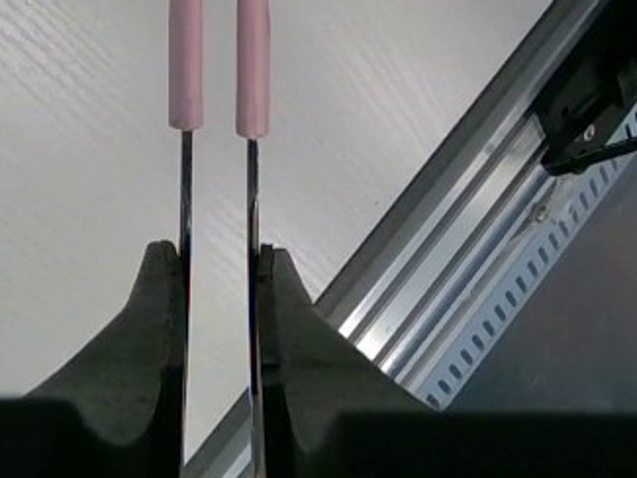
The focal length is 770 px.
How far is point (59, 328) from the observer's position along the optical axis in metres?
0.280

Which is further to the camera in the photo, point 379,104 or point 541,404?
point 541,404

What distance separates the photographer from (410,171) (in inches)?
14.83

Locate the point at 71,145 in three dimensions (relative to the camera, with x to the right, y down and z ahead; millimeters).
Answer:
(-84, -32, 253)

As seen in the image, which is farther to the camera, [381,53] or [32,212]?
[381,53]

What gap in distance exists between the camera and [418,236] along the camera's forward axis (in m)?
0.399

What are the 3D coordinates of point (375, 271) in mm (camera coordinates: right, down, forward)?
(27, 15, 388)

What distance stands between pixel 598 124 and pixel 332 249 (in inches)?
7.38

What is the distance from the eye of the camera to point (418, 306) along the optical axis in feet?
1.389

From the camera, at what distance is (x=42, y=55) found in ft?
0.764

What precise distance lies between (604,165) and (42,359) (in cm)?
46.3

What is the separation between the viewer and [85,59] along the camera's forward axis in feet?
0.798

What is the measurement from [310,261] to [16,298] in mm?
137

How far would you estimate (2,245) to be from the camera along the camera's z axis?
0.251 m

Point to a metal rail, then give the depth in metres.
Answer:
(534, 136), 0.430 metres

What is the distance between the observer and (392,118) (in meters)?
0.353

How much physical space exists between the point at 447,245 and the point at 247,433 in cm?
14.4

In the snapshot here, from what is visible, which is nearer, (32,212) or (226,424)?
(32,212)
